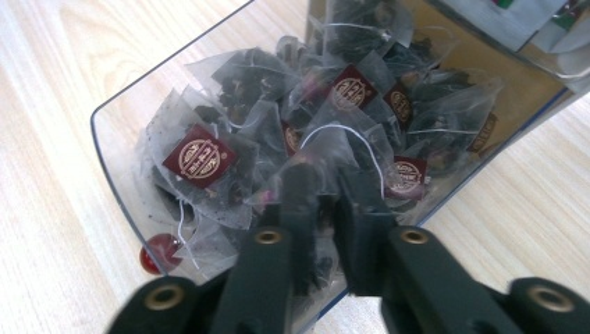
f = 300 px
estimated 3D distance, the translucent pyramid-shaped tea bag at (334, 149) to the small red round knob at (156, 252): 9 cm
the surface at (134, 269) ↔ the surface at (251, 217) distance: 8 cm
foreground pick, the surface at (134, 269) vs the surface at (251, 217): the surface at (251, 217)
